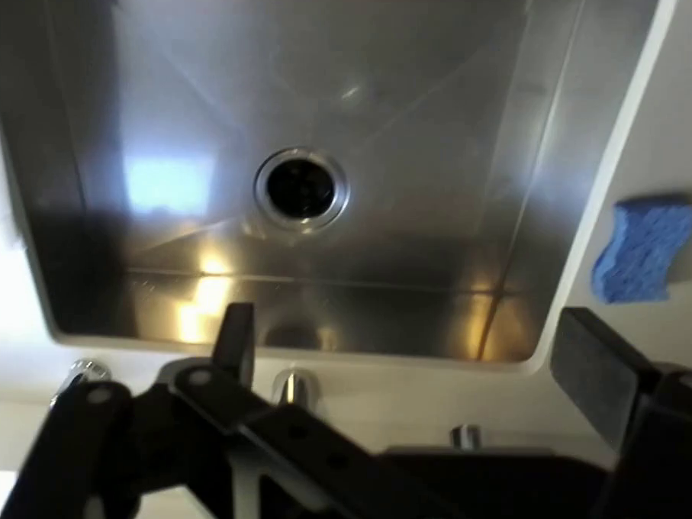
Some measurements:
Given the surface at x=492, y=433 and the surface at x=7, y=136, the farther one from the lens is the surface at x=492, y=433.
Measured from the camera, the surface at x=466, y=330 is 743 millimetres away.
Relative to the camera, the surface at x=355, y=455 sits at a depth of 86 millimetres.
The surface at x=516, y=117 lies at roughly 693 millimetres from the camera.
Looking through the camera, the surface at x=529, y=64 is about 661 millimetres away.
